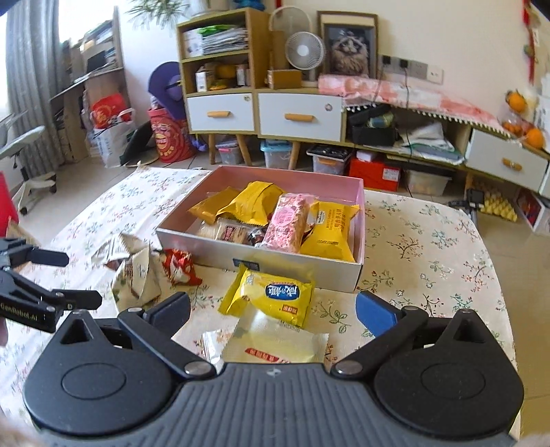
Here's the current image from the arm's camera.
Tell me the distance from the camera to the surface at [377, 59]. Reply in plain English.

0.923 metres from the camera.

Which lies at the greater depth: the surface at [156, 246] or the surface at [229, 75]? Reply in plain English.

My answer is the surface at [229, 75].

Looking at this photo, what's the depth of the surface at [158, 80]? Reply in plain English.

Close to 1.092 metres.

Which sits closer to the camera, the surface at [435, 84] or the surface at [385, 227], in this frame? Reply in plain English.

The surface at [385, 227] is nearer.

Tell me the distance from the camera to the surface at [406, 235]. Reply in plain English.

Looks like 0.345 metres.

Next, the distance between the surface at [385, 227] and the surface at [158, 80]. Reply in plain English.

roughly 1.342 metres

